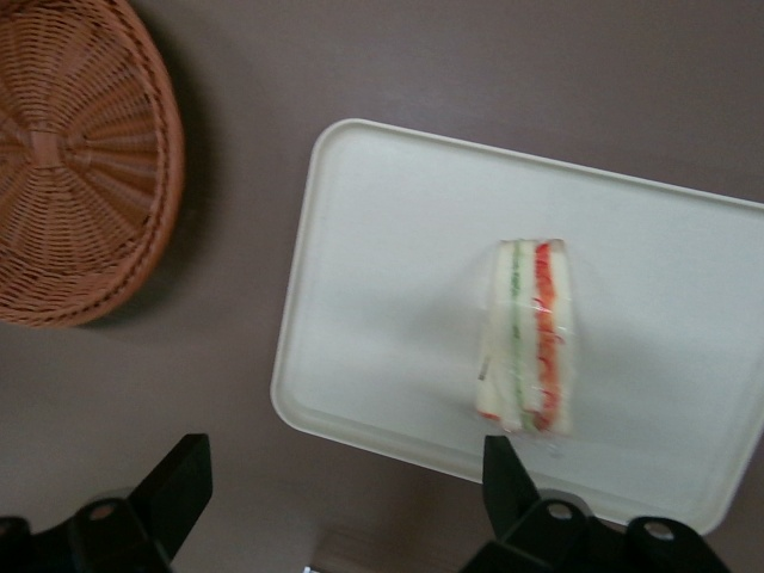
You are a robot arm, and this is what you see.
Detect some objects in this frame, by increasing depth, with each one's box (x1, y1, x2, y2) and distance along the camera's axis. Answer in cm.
- wrapped sandwich: [476, 240, 574, 435]; 28.9 cm
- white tray: [272, 119, 764, 532]; 36.9 cm
- brown wicker basket: [0, 0, 184, 326]; 38.7 cm

